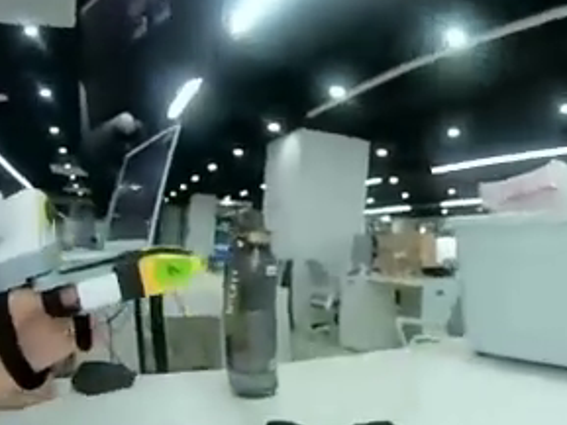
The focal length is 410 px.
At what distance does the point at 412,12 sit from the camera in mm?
3043

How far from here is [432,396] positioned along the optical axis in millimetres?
489

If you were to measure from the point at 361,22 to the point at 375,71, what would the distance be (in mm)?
785

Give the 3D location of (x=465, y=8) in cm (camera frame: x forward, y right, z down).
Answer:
(280.8, 131.8, -168.4)

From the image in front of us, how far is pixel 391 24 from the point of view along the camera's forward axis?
3262 mm

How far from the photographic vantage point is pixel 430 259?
168.79 inches

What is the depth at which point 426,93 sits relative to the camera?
4.377m

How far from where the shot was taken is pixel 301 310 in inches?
185.84

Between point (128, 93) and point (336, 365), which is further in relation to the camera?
point (128, 93)

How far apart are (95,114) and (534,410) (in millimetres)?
1195

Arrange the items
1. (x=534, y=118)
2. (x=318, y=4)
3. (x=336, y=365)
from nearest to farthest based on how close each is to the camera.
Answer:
(x=336, y=365) → (x=318, y=4) → (x=534, y=118)

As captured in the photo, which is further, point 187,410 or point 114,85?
point 114,85

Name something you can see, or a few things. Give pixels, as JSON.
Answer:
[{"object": "dark water bottle", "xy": [248, 308]}]

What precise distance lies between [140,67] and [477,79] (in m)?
3.899

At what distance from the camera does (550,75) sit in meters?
3.343

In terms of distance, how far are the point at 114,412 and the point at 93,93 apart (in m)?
0.894

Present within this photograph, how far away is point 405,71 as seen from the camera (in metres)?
3.765

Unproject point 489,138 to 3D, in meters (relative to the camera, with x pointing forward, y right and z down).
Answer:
(4.993, 2.687, -1.056)
